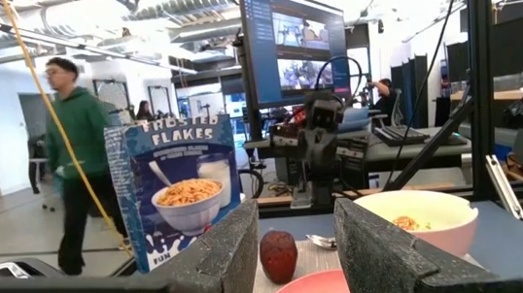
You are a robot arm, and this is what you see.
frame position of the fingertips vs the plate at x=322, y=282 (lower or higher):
Higher
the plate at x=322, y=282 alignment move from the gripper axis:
Right: 6.0 cm / down: 24.4 cm
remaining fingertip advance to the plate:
24.9 cm
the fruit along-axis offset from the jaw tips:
29.3 cm
